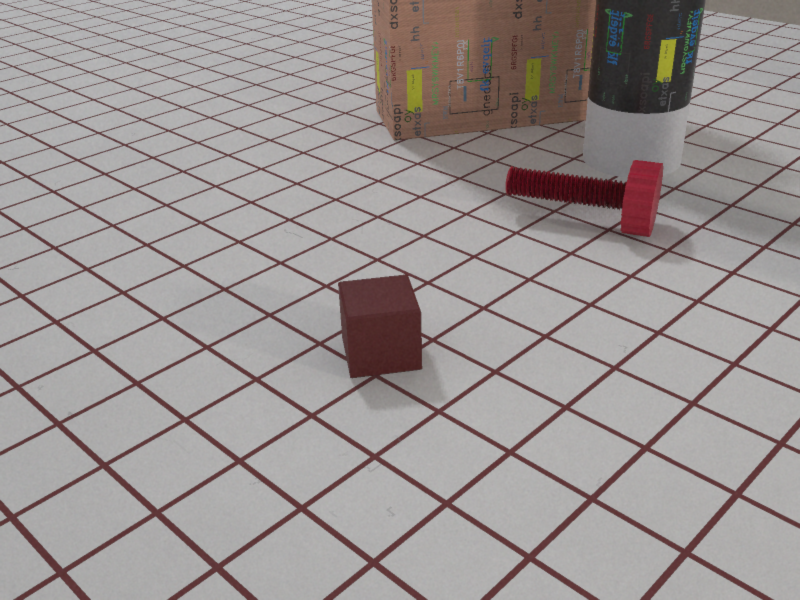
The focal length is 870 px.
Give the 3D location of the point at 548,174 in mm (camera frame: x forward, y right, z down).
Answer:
(465, 80, -67)

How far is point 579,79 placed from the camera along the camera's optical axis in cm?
58.7

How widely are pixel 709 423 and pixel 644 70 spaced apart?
237mm

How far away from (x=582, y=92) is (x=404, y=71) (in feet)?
0.415

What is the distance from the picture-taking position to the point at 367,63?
736mm

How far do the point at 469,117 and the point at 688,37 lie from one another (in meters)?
0.155

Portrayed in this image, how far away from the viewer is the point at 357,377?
35.7 cm

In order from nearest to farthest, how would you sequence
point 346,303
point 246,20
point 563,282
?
point 346,303, point 563,282, point 246,20

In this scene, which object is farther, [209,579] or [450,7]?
[450,7]

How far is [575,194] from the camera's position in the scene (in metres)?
0.457

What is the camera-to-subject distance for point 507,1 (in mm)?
550

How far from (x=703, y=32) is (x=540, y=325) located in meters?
0.522

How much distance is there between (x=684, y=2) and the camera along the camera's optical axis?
0.468 metres

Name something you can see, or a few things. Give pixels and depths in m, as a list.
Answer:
- cube (380, 326): 0.345 m

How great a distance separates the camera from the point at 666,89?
0.491 meters

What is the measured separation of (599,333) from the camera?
1.246ft

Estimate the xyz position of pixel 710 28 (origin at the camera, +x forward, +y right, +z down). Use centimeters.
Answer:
(80.0, 28.6, -25.0)
